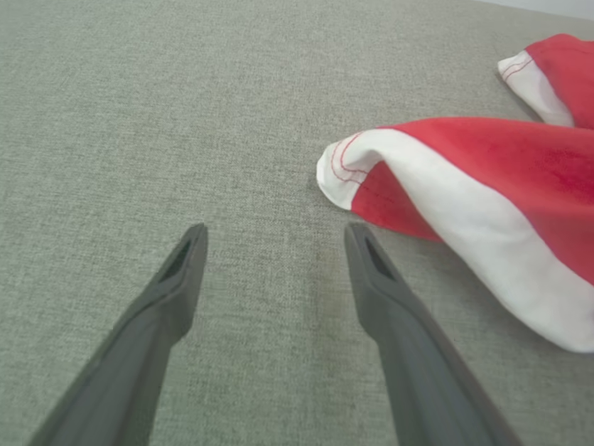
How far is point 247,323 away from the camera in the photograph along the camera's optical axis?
0.425ft

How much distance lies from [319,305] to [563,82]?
187 millimetres

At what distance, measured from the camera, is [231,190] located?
157 millimetres

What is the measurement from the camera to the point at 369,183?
0.14 metres

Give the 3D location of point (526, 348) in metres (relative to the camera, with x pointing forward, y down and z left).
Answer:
(0.135, 0.049, -0.089)

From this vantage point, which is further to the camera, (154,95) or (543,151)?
(154,95)

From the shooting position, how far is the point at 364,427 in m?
0.12

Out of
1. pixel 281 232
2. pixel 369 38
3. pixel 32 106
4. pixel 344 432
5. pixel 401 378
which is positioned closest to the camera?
pixel 401 378

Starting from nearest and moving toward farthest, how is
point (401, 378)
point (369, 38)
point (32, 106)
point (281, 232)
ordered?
point (401, 378)
point (281, 232)
point (32, 106)
point (369, 38)

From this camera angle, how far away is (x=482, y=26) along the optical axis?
0.28 m

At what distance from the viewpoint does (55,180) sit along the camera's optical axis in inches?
5.99

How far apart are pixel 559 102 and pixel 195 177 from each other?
0.665 ft

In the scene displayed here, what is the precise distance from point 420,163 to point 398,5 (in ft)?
0.77

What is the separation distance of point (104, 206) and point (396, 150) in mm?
125

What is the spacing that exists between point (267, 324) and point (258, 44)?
18.3 cm

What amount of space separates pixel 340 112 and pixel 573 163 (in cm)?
10.7

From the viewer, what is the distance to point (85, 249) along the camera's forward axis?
137 mm

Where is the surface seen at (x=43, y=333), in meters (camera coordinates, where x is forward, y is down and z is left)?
(0.120, 0.042, 0.095)

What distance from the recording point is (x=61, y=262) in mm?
133

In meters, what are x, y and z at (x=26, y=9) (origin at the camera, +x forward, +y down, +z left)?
(0.240, -0.164, 0.207)

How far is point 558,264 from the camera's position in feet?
0.42

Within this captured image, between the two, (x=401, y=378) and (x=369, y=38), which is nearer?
(x=401, y=378)

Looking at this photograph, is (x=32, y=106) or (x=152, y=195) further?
(x=32, y=106)
